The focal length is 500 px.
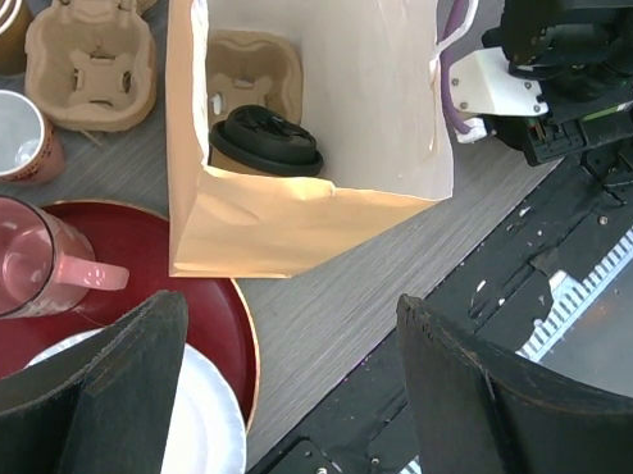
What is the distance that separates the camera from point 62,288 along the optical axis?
369 millimetres

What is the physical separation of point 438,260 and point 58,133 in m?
0.39

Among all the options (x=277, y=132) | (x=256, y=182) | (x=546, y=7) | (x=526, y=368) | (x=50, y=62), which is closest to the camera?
(x=526, y=368)

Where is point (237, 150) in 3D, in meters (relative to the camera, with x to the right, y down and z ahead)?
(-0.055, -0.061, 0.353)

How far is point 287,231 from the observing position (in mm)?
269

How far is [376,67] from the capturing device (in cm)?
30.8

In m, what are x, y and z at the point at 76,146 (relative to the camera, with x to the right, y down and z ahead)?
(-0.228, -0.086, 0.468)

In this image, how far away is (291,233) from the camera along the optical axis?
27.4cm

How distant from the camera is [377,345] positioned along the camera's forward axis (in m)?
0.50

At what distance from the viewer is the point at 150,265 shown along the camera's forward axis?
460mm

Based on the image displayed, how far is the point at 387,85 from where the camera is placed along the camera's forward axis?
29.3cm

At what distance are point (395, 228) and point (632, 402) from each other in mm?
445

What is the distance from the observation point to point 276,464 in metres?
0.46

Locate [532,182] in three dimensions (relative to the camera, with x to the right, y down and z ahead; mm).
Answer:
(231, -58, 545)

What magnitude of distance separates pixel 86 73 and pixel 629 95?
47.3 centimetres

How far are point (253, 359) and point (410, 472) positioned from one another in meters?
0.19

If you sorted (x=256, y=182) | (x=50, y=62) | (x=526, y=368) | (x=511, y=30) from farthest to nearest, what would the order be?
(x=50, y=62) → (x=511, y=30) → (x=256, y=182) → (x=526, y=368)

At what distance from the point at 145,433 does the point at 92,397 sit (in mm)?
33

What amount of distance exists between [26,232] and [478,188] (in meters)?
0.44

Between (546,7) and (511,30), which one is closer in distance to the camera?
(546,7)

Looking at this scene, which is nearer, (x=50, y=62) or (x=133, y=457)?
(x=133, y=457)

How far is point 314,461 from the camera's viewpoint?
0.47 metres

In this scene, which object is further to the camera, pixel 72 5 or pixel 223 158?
pixel 72 5
